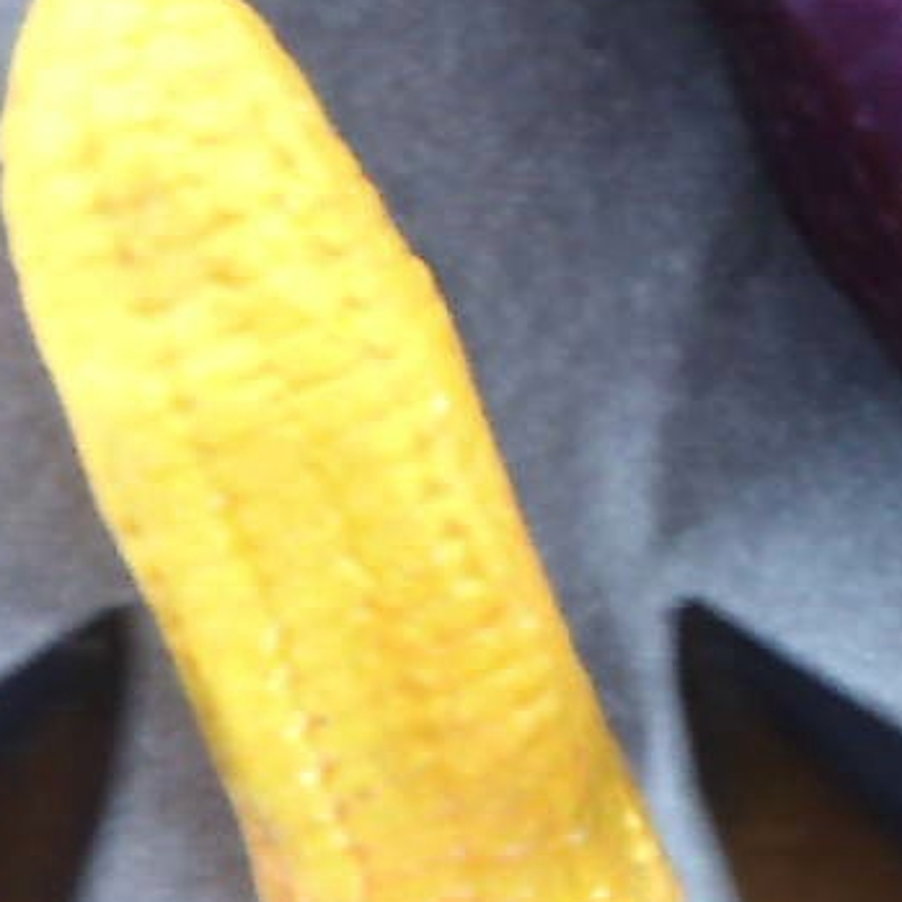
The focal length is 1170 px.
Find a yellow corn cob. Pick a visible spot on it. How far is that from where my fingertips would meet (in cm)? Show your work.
Where the fingertips would meet: at (402, 639), depth ≈ 13.3 cm
Yellow corn cob: at (246, 342), depth ≈ 10.6 cm
Forward = object depth - fingertip depth = 10.6 - 13.3 = -2.7 cm
Right of the fingertips ≈ -1.4 cm
Down from the fingertips ≈ -3.2 cm
Total distance = sqrt(forward^2 + right^2 + down^2) = sqrt((-2.7)^2 + (-1.4)^2 + (-3.2)^2) = 4.4 cm
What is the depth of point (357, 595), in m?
0.108
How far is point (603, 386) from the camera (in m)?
0.147
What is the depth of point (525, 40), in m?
0.139
